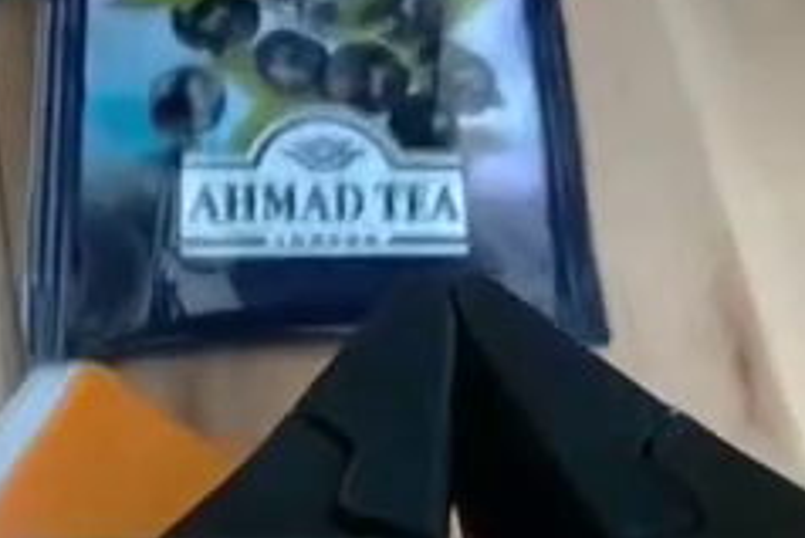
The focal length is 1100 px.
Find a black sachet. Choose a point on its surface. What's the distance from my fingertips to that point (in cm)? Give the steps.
Where the fingertips would meet: at (466, 318), depth: about 10.9 cm
Black sachet: at (312, 120), depth: about 12.9 cm
Ahead = object depth - fingertip depth = 12.9 - 10.9 = 2.0 cm
Right of the fingertips: about -1.6 cm
Down from the fingertips: about -2.0 cm
Straight-line distance = sqrt(ahead^2 + right^2 + down^2) = sqrt(2.0^2 + (-1.6)^2 + (-2.0)^2) = 3.2 cm
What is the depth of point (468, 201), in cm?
13.0
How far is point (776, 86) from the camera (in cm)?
14.6
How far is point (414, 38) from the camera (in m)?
0.14
